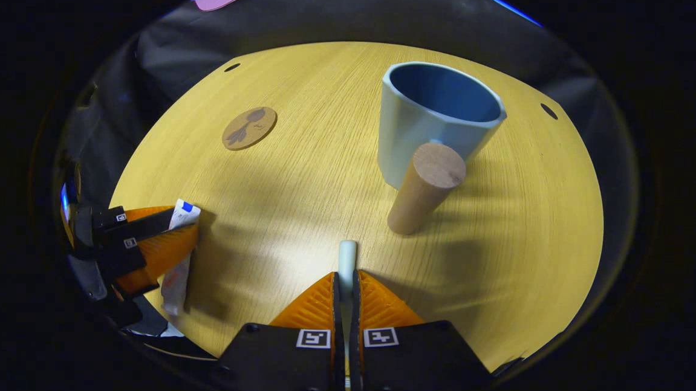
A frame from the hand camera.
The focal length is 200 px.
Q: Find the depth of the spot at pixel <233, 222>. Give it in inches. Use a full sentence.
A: The spot at pixel <233, 222> has a depth from the camera of 6.6 in.
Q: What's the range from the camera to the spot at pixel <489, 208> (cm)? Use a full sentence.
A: From the lens, the spot at pixel <489, 208> is about 14.9 cm away.
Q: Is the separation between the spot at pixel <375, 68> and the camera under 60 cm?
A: yes
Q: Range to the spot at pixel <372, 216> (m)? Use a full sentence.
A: Seen from the camera, the spot at pixel <372, 216> lies at a depth of 0.159 m.
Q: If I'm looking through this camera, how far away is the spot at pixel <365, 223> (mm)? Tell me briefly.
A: The spot at pixel <365, 223> sits 157 mm from the camera.
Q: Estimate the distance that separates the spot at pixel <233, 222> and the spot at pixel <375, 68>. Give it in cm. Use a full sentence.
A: Measured in 3D, the distance from the spot at pixel <233, 222> to the spot at pixel <375, 68> is 33.9 cm.
